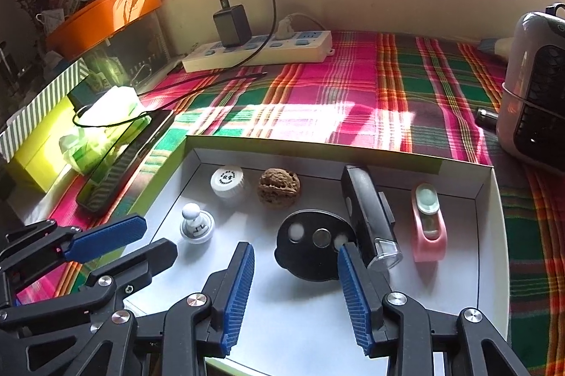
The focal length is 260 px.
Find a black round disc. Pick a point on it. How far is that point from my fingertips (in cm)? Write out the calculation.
Where the fingertips would meet: at (295, 255), depth ≈ 12.9 cm
Black round disc: at (315, 249), depth ≈ 14.5 cm
Forward = object depth - fingertip depth = 14.5 - 12.9 = 1.6 cm
Right of the fingertips ≈ 1.1 cm
Down from the fingertips ≈ 0.1 cm
Distance = sqrt(forward^2 + right^2 + down^2) = sqrt(1.6^2 + 1.1^2 + 0.1^2) = 1.9 cm
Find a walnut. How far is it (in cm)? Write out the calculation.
Position in the image: (279, 186)
Edge pixels: (258, 182), (300, 193)
Size in the image = sqrt((300 - 258)^2 + (193 - 182)^2) = 43 px
True size ≈ 3.0 cm
Depth = focal length * true size / size in the image = 260 * 3.0 / 43 = 18.1 cm
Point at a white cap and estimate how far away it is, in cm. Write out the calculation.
Position in the image: (228, 180)
Edge pixels: (227, 168), (227, 203)
Size in the image = 203 - 168 = 35 px
True size ≈ 2.7 cm
Depth = focal length * true size / size in the image = 260 * 2.7 / 35 = 20.1 cm
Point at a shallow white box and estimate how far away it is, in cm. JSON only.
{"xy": [483, 239], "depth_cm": 13.4}
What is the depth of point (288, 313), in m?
0.140
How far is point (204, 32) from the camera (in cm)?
47.7
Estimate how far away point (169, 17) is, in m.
0.453
